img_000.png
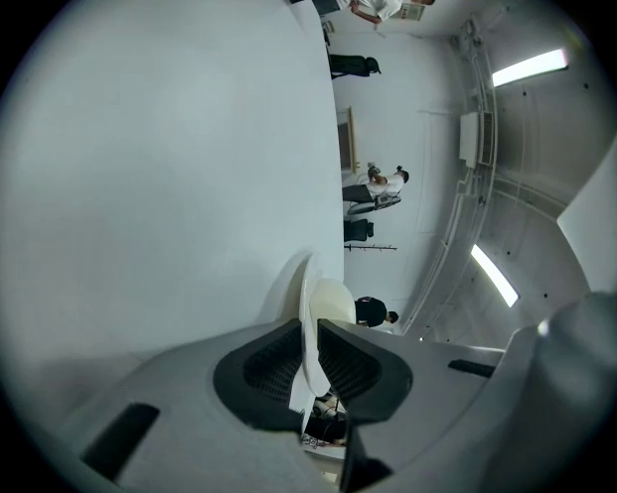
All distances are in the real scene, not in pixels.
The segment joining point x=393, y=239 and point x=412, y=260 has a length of 0.8 meters.
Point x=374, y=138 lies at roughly 2.4 meters from the camera.
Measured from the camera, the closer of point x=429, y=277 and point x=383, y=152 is point x=383, y=152.
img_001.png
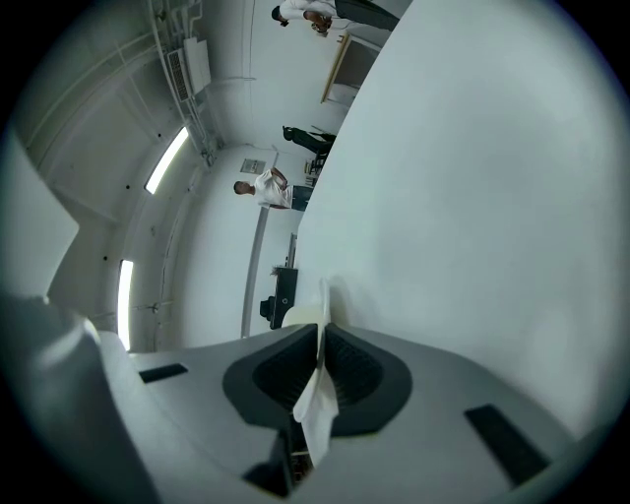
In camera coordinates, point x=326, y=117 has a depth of 2.5 meters.
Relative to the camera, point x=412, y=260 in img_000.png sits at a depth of 3.3 meters.
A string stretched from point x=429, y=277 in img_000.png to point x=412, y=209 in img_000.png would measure 1.9 meters.
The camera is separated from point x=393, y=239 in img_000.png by 3.3 meters.
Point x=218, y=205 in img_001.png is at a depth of 2.7 meters.
